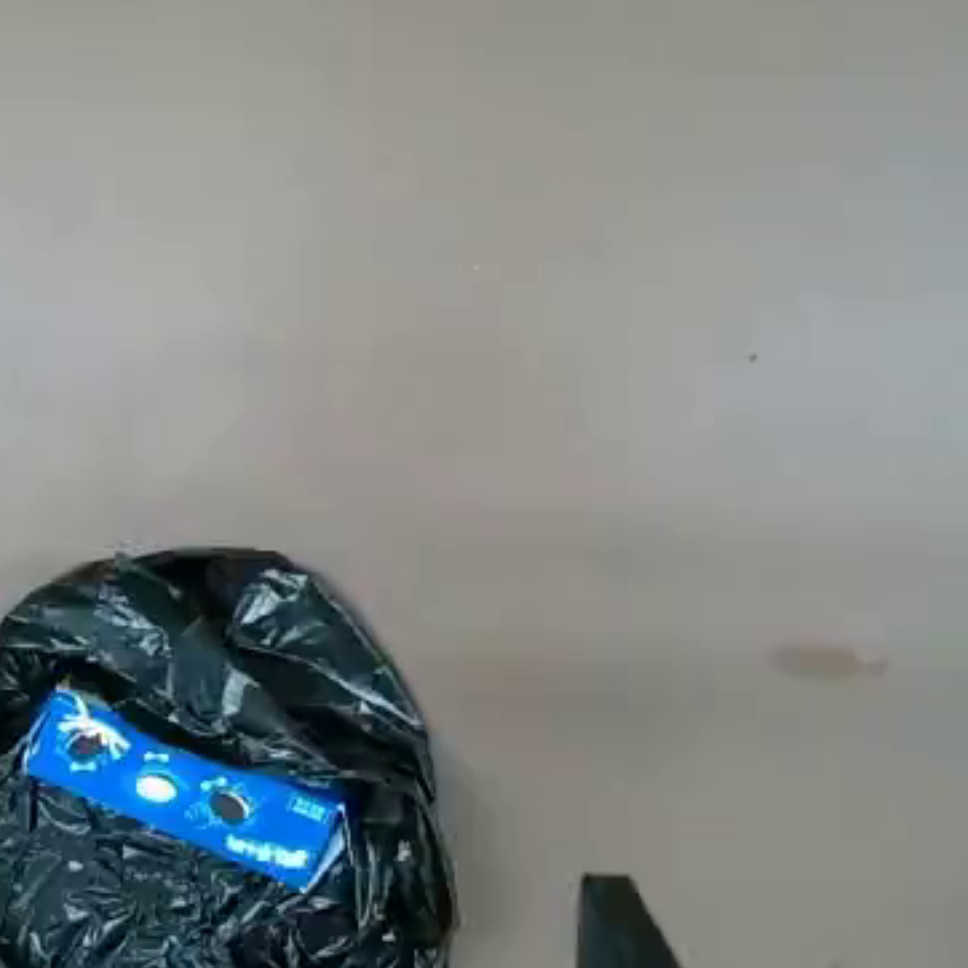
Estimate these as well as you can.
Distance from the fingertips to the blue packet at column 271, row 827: 43.8 cm.
